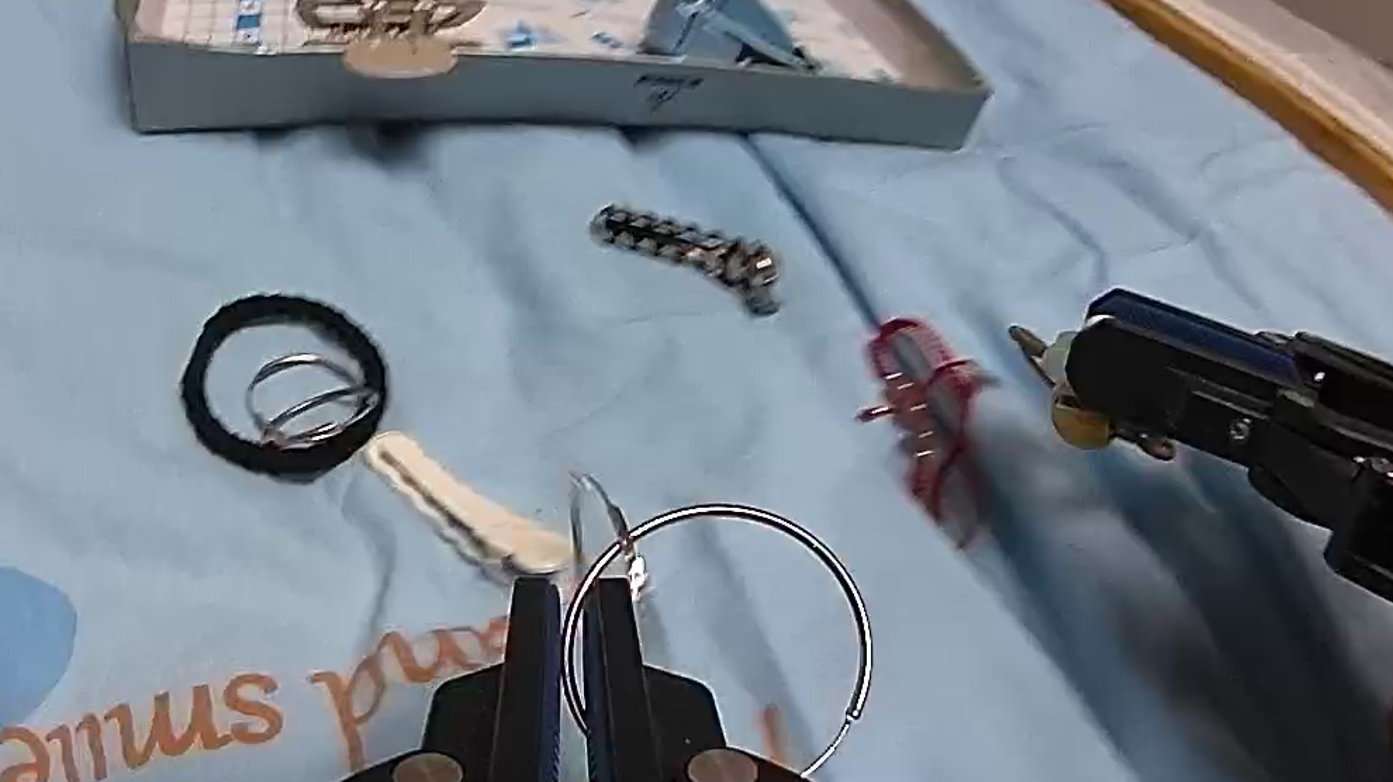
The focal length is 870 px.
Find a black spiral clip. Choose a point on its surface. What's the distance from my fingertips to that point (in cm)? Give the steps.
Where the fingertips would meet: at (565, 611), depth ~ 13.1 cm
Black spiral clip: at (739, 265), depth ~ 25.3 cm
Ahead = object depth - fingertip depth = 25.3 - 13.1 = 12.2 cm
Right of the fingertips ~ 5.1 cm
Down from the fingertips ~ -7.1 cm
Total distance = sqrt(ahead**2 + right**2 + down**2) = sqrt(12.2**2 + 5.1**2 + (-7.1)**2) = 15.0 cm
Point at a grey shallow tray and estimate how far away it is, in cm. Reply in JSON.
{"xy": [176, 80], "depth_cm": 24.2}
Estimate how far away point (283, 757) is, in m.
0.140
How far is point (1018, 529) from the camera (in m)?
0.194
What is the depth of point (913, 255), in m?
0.265
